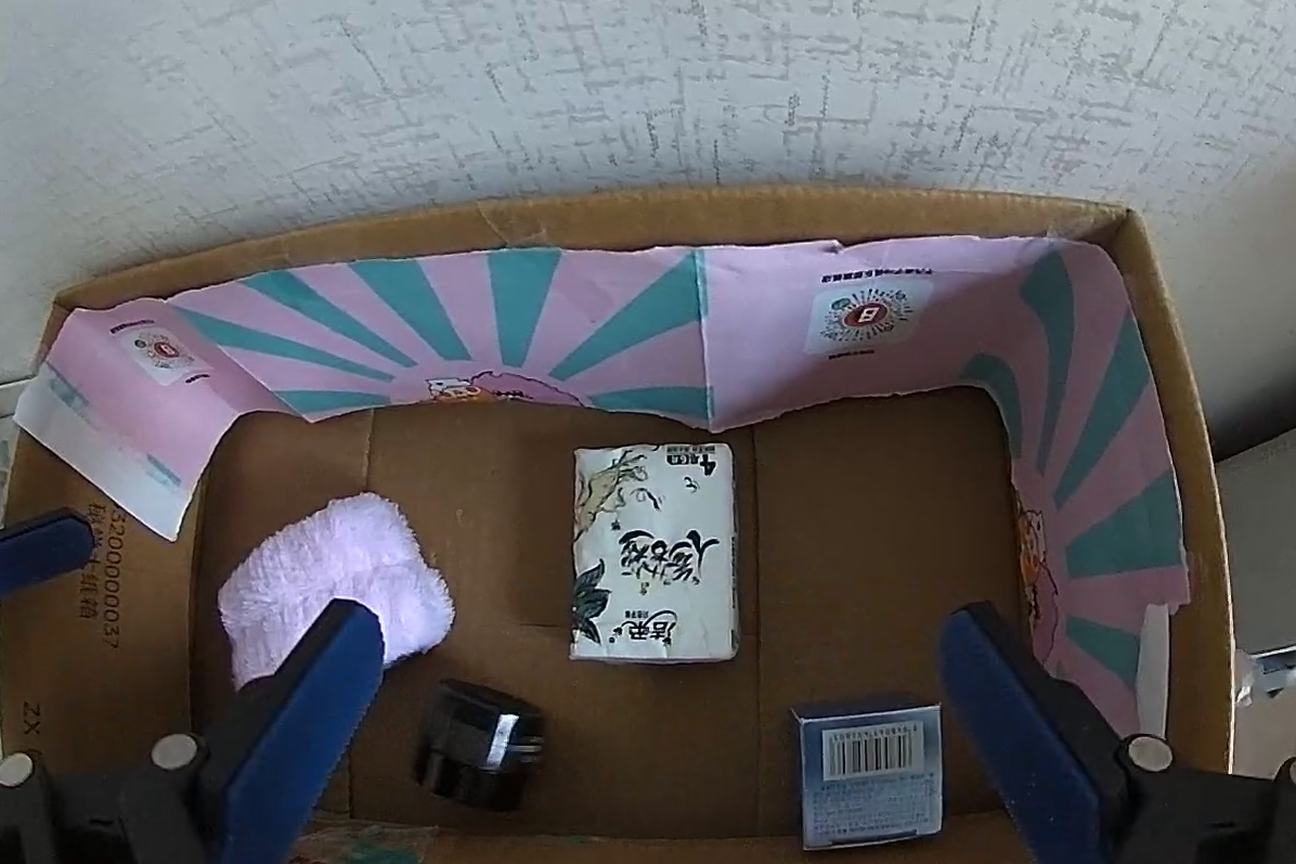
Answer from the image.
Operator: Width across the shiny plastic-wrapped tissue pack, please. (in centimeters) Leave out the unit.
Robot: 4.7
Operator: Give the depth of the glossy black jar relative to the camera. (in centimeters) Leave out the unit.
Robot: 16.6
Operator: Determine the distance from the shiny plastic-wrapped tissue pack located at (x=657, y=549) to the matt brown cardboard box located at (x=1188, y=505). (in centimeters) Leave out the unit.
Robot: 13.5
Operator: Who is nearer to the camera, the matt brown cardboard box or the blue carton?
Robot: matt brown cardboard box
